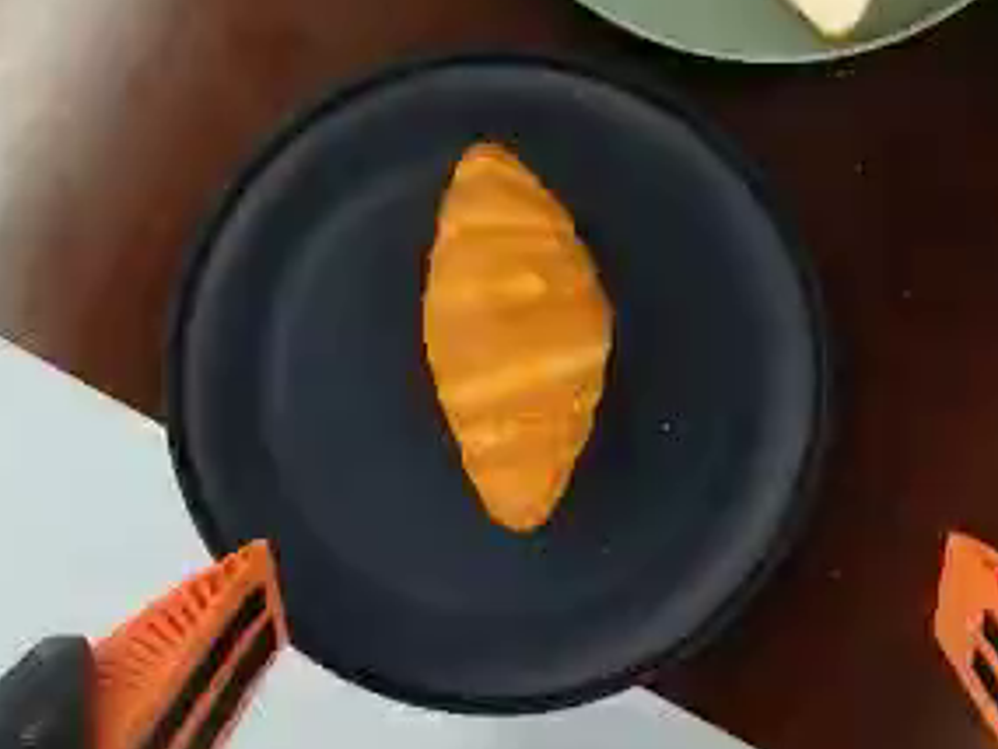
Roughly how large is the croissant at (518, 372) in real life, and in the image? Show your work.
Actual span ~ 13.5 cm
Endpoints: (518, 162), (518, 530)
Apparent span = 530 - 162 = 368 px
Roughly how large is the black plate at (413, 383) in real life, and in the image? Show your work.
Actual span ~ 25.4 cm
Endpoints: (169, 383), (824, 383)
Apparent span = 824 - 169 = 655 px
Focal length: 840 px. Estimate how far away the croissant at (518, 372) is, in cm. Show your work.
Depth = focal length * actual span / apparent span = 840 * 13.5 / 368 = 30.8 cm
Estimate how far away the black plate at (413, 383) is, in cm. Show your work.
Depth = focal length * actual span / apparent span = 840 * 25.4 / 655 = 32.6 cm
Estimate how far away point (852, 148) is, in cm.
33.7
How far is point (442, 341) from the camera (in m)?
0.295
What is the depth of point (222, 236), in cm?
32.6
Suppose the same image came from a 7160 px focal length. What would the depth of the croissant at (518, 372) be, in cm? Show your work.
Depth = focal length * actual span / apparent span = 7160 * 13.5 / 368 = 262.7 cm
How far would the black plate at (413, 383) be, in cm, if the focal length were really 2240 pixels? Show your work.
Depth = focal length * actual span / apparent span = 2240 * 25.4 / 655 = 86.9 cm
